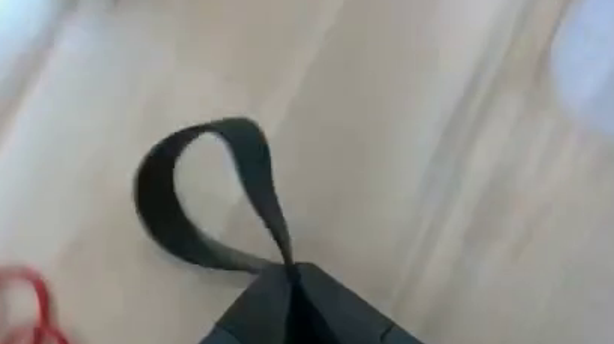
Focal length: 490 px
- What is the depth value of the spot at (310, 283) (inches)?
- 3.6 in
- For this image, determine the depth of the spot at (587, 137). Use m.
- 0.148 m
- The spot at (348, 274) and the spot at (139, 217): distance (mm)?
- 68 mm
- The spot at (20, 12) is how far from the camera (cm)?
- 17.2 cm
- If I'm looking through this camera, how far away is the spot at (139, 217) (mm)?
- 152 mm
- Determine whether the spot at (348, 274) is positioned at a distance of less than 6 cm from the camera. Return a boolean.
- false
